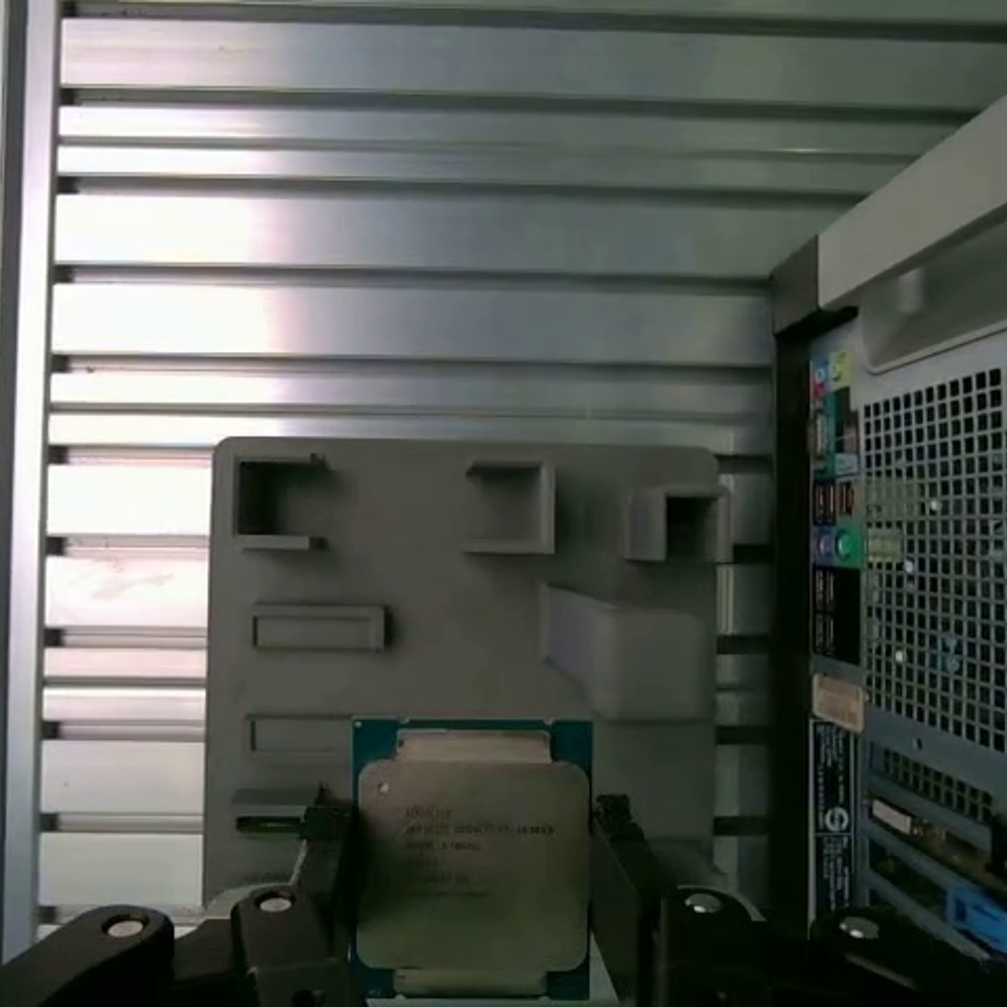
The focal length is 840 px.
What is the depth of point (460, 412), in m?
0.367
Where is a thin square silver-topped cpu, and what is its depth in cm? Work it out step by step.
Position in the image: (475, 896)
Edge pixels: (368, 861), (586, 861)
Span in pixels = 586 - 368 = 218 px
Actual span ~ 4.0 cm
Distance from the camera = focal length * actual span / span in pixels = 840 * 4.0 / 218 = 15.4 cm
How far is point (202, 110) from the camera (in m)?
0.369
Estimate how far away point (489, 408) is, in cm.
36.8
